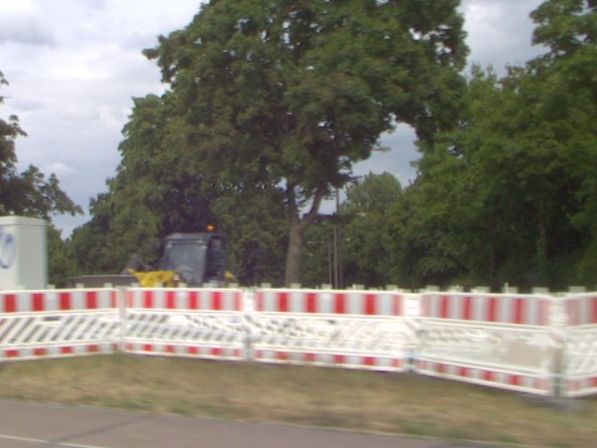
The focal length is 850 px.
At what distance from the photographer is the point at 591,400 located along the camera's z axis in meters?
7.17

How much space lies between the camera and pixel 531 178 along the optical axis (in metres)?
41.6

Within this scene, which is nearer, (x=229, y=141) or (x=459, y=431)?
(x=459, y=431)

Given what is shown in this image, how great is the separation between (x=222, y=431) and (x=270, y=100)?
907 inches

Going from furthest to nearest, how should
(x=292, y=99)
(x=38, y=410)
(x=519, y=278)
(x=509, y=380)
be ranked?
1. (x=519, y=278)
2. (x=292, y=99)
3. (x=509, y=380)
4. (x=38, y=410)

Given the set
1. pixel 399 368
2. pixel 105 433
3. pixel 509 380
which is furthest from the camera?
pixel 399 368

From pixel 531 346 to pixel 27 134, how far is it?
2816cm

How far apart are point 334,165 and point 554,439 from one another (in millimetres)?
23002

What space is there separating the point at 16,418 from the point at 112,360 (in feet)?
12.1

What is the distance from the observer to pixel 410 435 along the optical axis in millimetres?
7150

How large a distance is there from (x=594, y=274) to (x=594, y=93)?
30.7 feet

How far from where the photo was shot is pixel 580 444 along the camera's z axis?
22.2 feet

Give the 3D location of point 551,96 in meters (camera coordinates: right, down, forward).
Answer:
(8.39, -4.09, 30.41)

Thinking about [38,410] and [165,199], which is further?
[165,199]

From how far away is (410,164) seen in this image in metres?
55.7

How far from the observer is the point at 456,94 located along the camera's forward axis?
1136 inches

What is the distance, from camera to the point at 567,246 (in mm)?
50410

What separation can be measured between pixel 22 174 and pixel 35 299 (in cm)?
2551

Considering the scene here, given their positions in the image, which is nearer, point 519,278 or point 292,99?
point 292,99

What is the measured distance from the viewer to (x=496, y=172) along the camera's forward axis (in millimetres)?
43769

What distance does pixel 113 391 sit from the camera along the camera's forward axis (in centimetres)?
948

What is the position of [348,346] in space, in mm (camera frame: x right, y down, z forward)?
(758, 1866, 13574)

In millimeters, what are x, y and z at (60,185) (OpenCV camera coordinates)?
(-10400, -1612, 36200)
